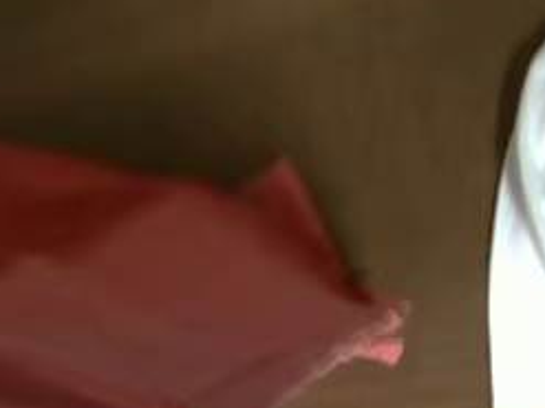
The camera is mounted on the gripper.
Q1. What's the z-distance of the spot at <495, 356> from the camera? Tell me briefly.
A1. Depth: 0.437m.

Q2. Give me the range from the camera to the spot at <78, 84>. Tell me briefly.
A2. It's 0.538m away.

Q3. Using depth, how far is the spot at <34, 89> from the spot at <78, 84>? Tell me briefly.
A3. Around 0.040m, point to point.

Q4. What distance is the spot at <122, 133> from the camera at? Tell me briefly.
A4. Approximately 0.523m.

Q5. Is the spot at <528, 9> more remote from the camera than the spot at <34, 89>? Return a boolean.
A5. false

